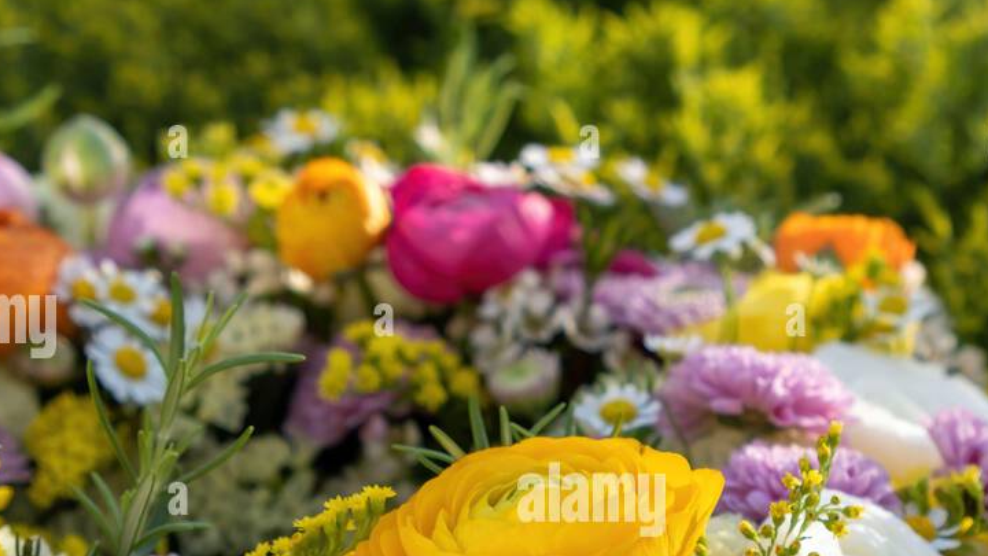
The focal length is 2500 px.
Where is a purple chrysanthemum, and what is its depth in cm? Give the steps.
Location: (752, 390)
Edge pixels: (660, 385), (851, 396)
Apparent size = sqrt((851 - 660)^2 + (396 - 385)^2) = 191 px
Physical size: about 4.4 cm
Distance = focal length * physical size / apparent size = 2500 * 4.4 / 191 = 57.6 cm
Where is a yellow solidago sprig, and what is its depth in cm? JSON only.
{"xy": [780, 540], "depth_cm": 50.0}
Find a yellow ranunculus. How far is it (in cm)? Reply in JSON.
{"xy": [538, 544], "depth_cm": 46.0}
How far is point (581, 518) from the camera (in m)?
0.465
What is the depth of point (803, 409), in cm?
57.2
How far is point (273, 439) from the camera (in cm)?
67.7
